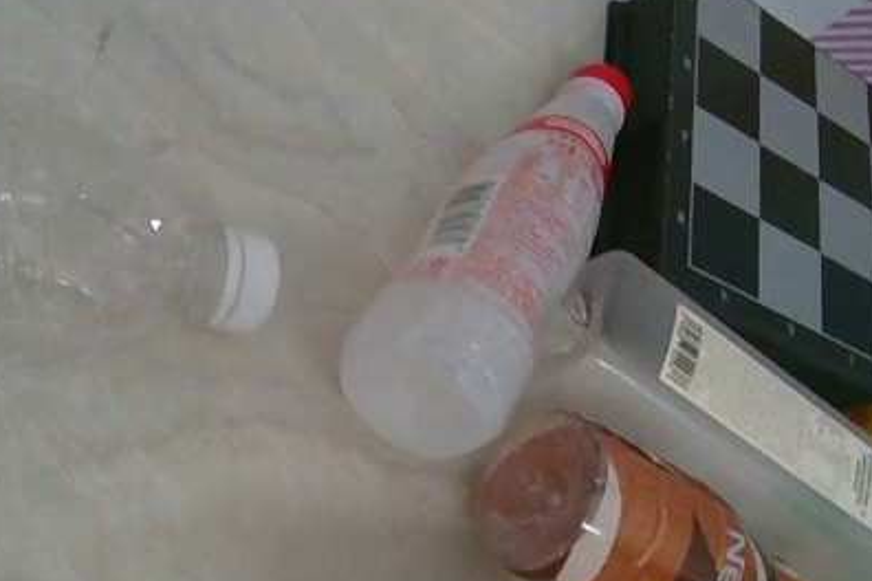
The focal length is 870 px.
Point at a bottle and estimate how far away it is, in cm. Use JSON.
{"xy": [437, 355], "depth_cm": 25.2}
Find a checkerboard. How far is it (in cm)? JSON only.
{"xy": [809, 207], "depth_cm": 39.0}
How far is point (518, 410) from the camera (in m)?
0.312
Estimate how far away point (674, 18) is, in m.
0.378
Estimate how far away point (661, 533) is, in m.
0.271
